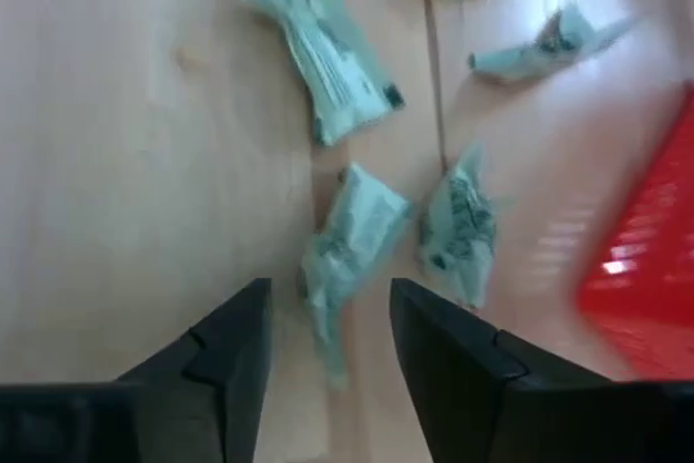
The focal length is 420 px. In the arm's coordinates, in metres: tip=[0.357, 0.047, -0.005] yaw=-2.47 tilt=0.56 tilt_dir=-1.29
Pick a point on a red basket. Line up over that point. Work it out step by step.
Red basket: pixel (657, 245)
Going straight down, the gripper lands at: (341, 300)
Error right in the image ≈ 0.096 m
Error up in the image ≈ 0.015 m
Image right, in the arm's axes = (cos(yaw), sin(yaw)) = (cos(-2.47), sin(-2.47)) = (-0.783, -0.622)
Image up, in the arm's axes = (-sin(yaw), cos(yaw)) = (0.622, -0.783)
Move = error right × image right + error up × image up = 0.096 × (-0.783, -0.622) + 0.015 × (0.622, -0.783) = (-0.066, -0.071) m
Target = tip + move = (0.357, 0.047) + (-0.066, -0.071) = (0.291, -0.024) m
Distance to move = √((-0.066)² + (-0.071)²) = 0.097 m
Already lined up (within 0.02 m)? 0.097 ≥ 0.02, so no
